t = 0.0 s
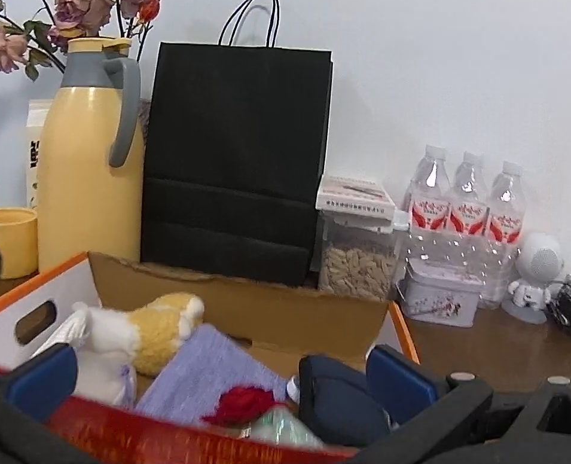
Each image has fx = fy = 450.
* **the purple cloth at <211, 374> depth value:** 13.3 in
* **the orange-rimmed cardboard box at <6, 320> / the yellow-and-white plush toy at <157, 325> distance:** 5.0 in
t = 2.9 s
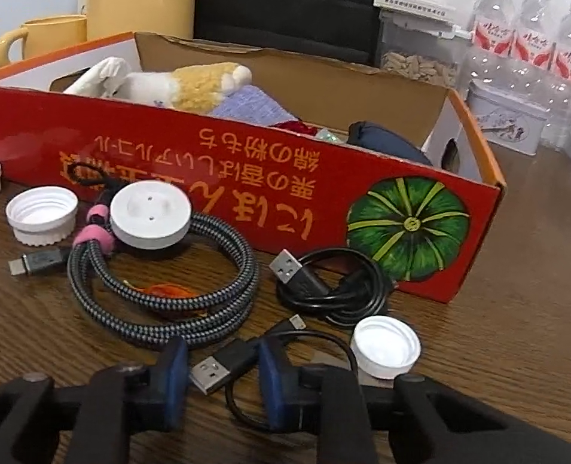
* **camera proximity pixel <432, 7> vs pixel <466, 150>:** pixel <466, 150>
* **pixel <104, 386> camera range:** 3.2 in
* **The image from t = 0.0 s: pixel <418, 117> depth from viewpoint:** 25.5 in
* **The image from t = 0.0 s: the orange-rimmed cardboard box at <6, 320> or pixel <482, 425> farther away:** the orange-rimmed cardboard box at <6, 320>
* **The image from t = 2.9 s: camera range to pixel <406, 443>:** 3.1 in
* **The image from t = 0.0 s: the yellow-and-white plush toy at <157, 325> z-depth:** 13.7 in
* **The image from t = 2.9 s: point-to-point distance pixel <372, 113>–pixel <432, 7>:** 6.9 in
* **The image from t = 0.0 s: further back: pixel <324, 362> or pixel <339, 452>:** pixel <324, 362>
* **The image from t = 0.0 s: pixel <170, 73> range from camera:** 23.1 in
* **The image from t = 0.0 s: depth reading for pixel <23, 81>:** 28.7 in
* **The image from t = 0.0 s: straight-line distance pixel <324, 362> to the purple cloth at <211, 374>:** 3.6 in
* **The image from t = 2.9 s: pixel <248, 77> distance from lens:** 14.8 in
